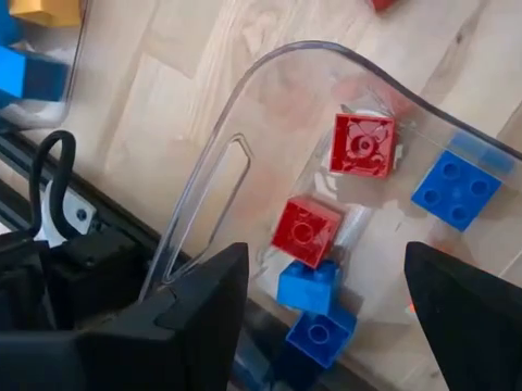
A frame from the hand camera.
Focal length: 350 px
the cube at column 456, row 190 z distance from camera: 7.0 inches
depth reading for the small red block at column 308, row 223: 8.2 inches
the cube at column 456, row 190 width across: 1.2 inches
